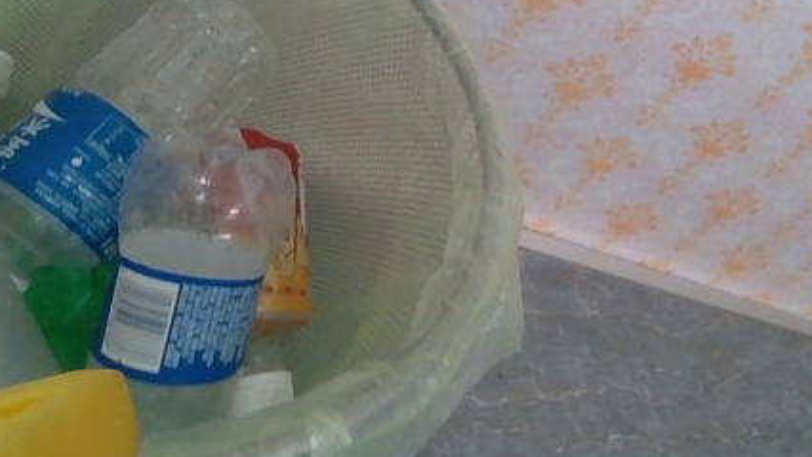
How far would my fingertips travel in a straight line to get to the pale-green bin at <458, 107>? -> 21.9 cm
